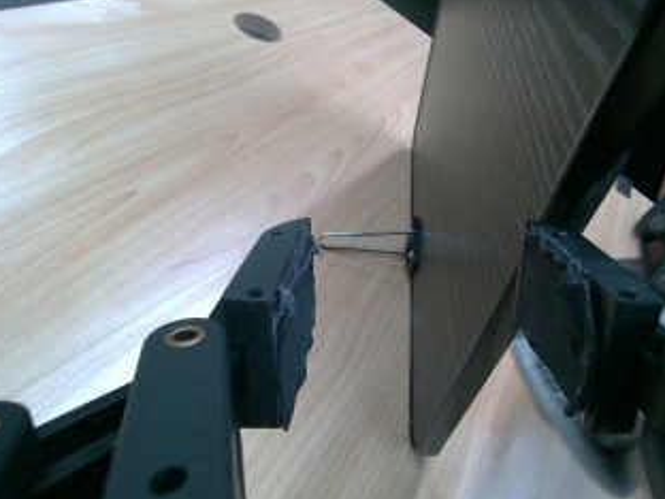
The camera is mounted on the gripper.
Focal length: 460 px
measured distance the point at [133, 20] to the point at [472, 67] (cm)	32
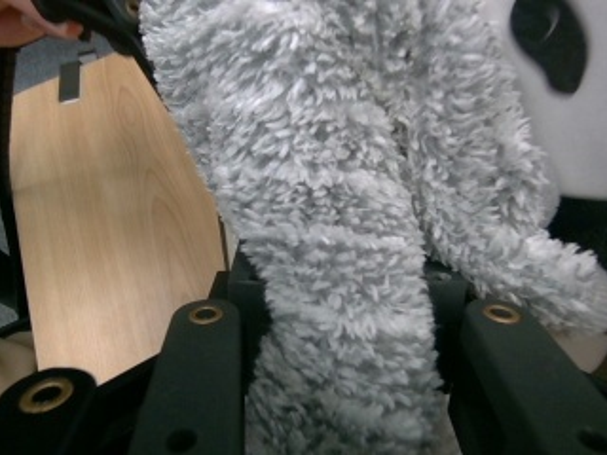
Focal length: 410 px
measured distance the cloth @ [340, 236] to the point at [129, 361] (cm)	29
